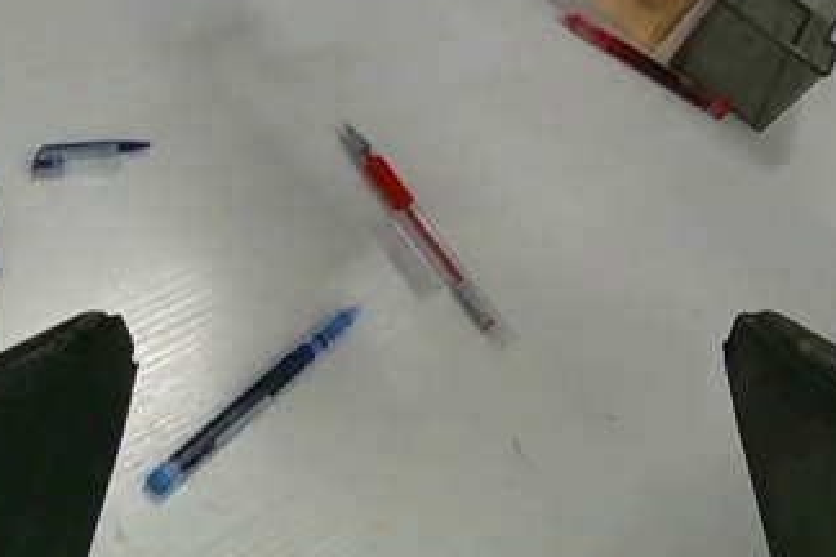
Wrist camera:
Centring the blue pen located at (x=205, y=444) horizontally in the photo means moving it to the right.
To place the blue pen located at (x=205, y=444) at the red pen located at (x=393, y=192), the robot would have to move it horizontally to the right in the image.
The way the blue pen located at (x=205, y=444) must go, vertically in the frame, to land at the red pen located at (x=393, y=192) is up.
